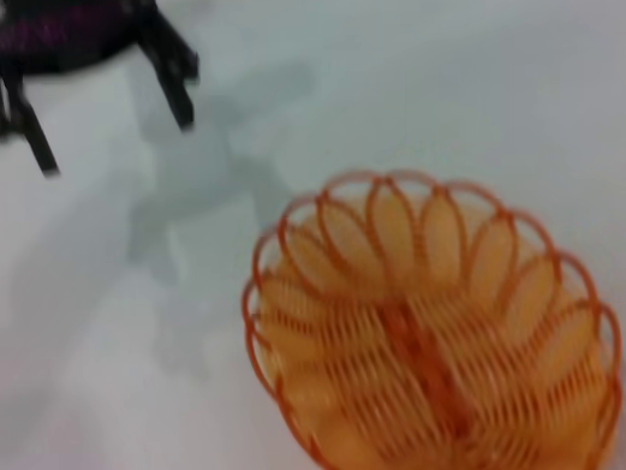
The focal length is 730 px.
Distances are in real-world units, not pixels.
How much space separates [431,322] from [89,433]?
171mm

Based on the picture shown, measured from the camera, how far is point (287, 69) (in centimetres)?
55.5

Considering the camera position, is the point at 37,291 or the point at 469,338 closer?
the point at 469,338

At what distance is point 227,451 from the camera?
0.334m

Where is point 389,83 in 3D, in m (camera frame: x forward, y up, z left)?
(0.520, 0.109, -0.055)

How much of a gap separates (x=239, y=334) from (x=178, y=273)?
0.063 metres

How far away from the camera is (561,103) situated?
1.549 feet

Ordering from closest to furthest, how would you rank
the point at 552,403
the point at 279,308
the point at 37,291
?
the point at 552,403, the point at 279,308, the point at 37,291

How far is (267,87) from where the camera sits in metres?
0.541

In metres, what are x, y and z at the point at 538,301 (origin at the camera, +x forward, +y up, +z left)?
(0.319, -0.029, -0.099)

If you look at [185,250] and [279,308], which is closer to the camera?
[279,308]

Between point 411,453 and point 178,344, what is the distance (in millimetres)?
144

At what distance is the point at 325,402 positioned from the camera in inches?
12.32

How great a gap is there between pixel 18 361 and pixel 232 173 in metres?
0.171

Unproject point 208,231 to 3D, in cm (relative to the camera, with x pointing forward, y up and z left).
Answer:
(44.0, 0.2, 6.3)

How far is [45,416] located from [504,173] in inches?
11.23

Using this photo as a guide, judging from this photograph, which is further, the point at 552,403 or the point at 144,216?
the point at 144,216

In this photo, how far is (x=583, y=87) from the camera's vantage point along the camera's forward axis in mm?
481

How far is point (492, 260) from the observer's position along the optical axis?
34.0 cm

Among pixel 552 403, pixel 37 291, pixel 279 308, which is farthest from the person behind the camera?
pixel 37 291

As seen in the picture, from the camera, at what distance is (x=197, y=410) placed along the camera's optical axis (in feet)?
1.153

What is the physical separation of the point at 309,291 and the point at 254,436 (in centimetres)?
7.1

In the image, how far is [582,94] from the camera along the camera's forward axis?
47.6 centimetres
